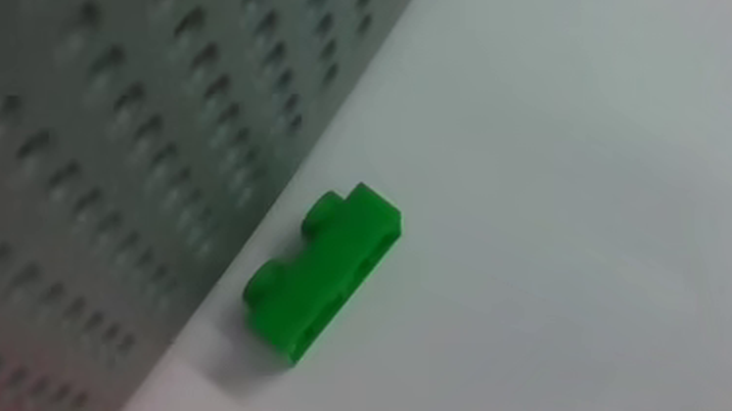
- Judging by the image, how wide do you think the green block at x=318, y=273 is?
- approx. 1.3 centimetres
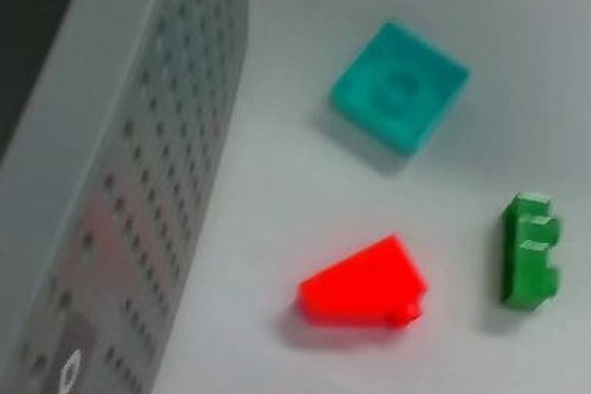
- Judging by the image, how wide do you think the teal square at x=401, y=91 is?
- approx. 3.3 centimetres
